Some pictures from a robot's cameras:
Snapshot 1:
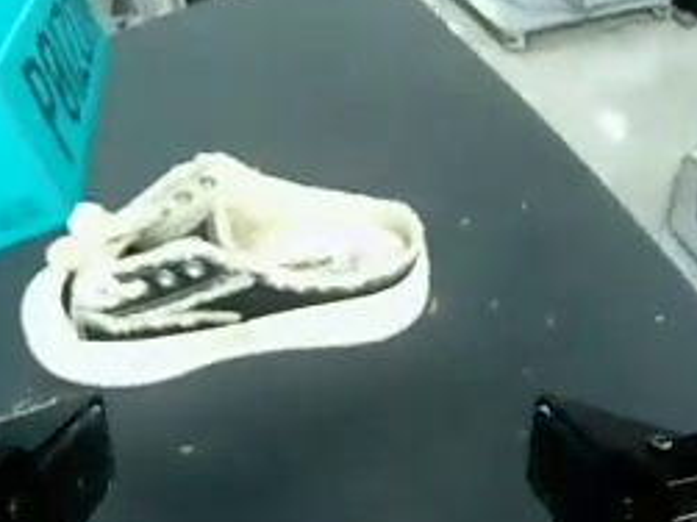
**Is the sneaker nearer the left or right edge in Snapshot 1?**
Left

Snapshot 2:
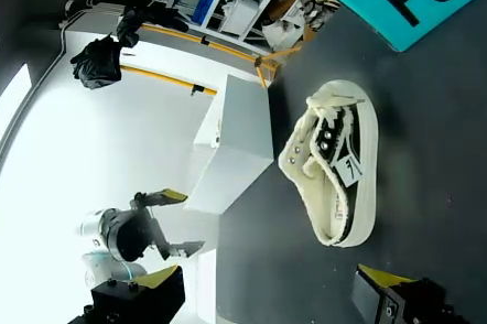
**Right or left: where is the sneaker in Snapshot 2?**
Right

